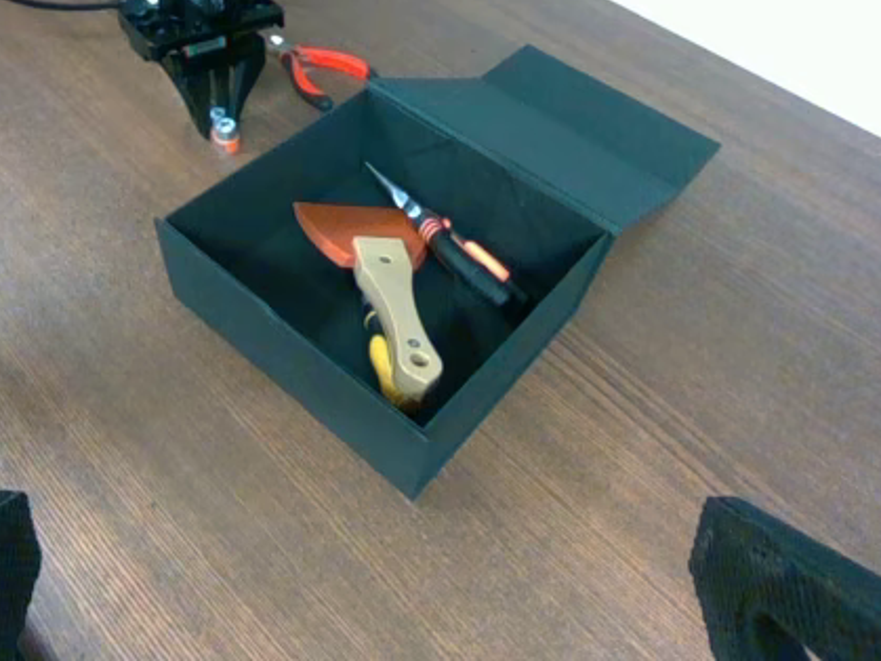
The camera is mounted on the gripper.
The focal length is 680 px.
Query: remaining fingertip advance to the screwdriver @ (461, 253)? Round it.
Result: about 34 centimeters
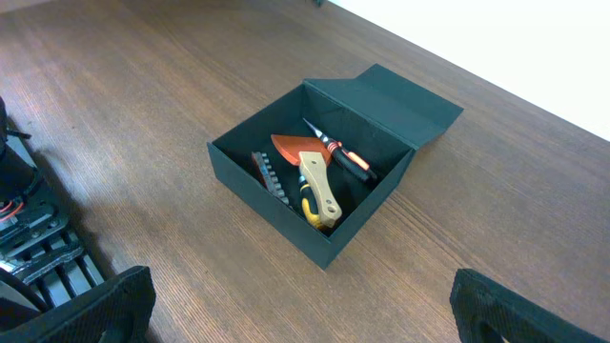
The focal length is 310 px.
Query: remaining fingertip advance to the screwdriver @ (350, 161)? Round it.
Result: about 34 centimeters
